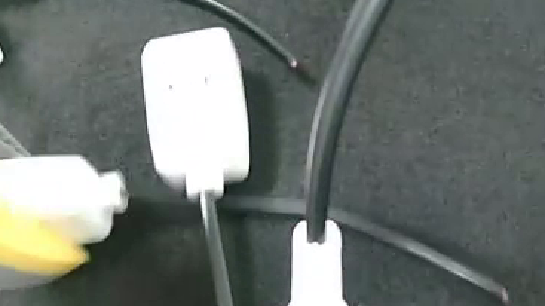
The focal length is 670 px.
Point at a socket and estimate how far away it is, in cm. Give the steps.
Location: (196, 104)
Opposite edges: (146, 120), (246, 108)
Size in pixels = √((246 − 146)² + (120 − 108)²) = 101 px
True size ≈ 3.2 cm
Depth = focal length × true size ÷ size in pixels = 670 × 3.2 ÷ 101 = 21.2 cm
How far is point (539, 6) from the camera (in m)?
0.227
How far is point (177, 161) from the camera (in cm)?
21.2
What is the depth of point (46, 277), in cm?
20.9
